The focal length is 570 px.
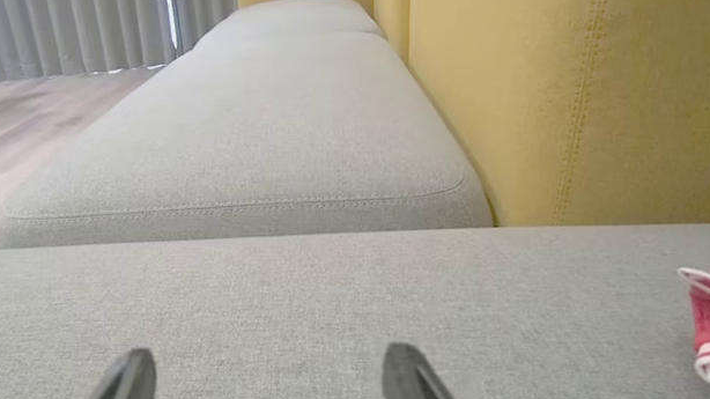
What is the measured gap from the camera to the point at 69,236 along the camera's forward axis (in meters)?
0.57

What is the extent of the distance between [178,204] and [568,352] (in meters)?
0.42

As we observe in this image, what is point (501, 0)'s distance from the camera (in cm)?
68.1

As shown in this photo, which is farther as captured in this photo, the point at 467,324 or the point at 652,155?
the point at 652,155

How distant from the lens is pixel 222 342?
0.871ft

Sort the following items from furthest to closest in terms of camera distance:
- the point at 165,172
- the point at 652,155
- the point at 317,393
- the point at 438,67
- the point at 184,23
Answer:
1. the point at 184,23
2. the point at 438,67
3. the point at 165,172
4. the point at 652,155
5. the point at 317,393

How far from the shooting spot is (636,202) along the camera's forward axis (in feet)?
1.73

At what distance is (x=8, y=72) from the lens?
11.849ft

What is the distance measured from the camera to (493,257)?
36.3 cm

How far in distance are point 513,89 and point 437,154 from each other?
97mm

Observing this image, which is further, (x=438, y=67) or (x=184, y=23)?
(x=184, y=23)

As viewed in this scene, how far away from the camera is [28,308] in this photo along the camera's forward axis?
0.30 m

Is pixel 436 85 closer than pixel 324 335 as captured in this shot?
No

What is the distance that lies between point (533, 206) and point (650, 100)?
0.13 meters

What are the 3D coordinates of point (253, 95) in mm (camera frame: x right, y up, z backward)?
(-146, 146, -845)

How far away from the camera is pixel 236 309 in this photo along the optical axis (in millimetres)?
297

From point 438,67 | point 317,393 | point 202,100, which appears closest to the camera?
point 317,393

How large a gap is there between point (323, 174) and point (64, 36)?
358.8 centimetres

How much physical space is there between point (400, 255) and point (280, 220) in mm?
237

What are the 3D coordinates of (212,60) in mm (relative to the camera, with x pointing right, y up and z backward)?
(-295, 282, -1220)

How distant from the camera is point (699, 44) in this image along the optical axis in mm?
483

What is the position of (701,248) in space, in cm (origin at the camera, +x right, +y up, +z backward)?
(20.8, -3.2, -38.1)

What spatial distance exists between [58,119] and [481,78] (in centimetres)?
230.7
